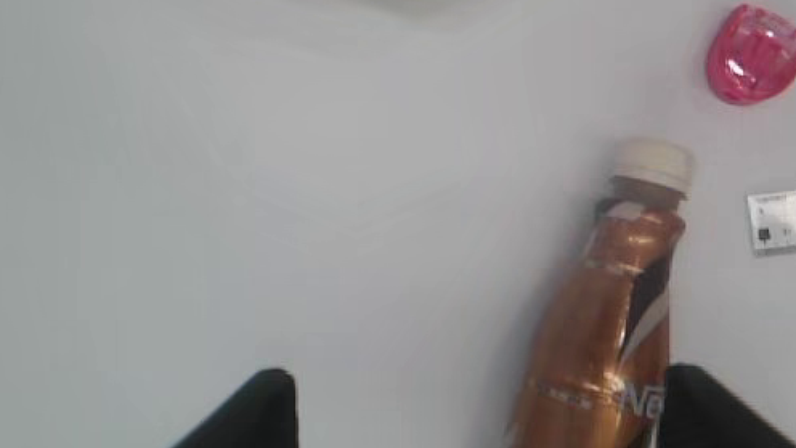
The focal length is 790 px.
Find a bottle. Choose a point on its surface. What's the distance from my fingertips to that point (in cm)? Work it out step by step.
Where the fingertips would meet: pixel (476, 424), depth ≈ 12.0 cm
Bottle: pixel (591, 399), depth ≈ 30.1 cm
Ahead = object depth − fingertip depth = 30.1 − 12.0 = 18.1 cm
Right of the fingertips ≈ 4.7 cm
Down from the fingertips ≈ 3.8 cm
Straight-line distance = √(ahead² + right² + down²) = √(18.1² + 4.7² + 3.8²) = 19.1 cm
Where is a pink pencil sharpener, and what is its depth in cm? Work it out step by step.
Location: (758, 53)
Edges: (716, 37), (790, 81)
Size in pixels = √((790 − 716)² + (81 − 37)²) = 86 px
Real size ≈ 3.7 cm
Distance = focal length × real size / size in pixels = 790 × 3.7 / 86 = 34.0 cm
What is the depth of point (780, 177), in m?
0.356
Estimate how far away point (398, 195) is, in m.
0.359
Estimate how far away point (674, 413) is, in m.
0.109
